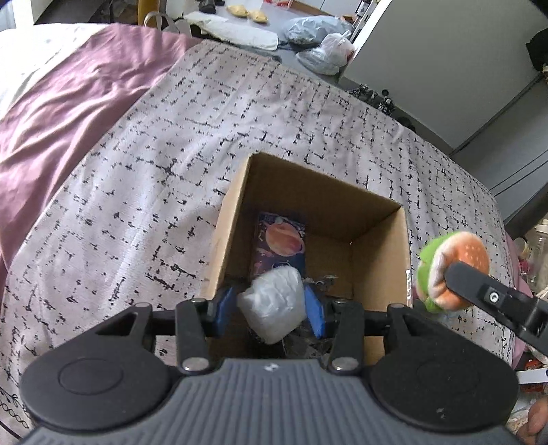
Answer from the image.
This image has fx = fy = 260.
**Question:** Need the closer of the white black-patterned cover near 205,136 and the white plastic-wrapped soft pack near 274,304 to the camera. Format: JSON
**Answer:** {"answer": "white plastic-wrapped soft pack"}

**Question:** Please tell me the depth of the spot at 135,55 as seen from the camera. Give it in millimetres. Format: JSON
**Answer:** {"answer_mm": 341}

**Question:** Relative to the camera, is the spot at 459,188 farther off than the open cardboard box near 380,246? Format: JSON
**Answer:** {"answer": true}

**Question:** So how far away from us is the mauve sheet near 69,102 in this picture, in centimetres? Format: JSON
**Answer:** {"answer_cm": 27.0}

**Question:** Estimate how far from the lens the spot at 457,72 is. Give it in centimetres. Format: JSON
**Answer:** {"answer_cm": 89.7}

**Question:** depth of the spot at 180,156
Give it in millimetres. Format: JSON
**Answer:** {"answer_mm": 288}

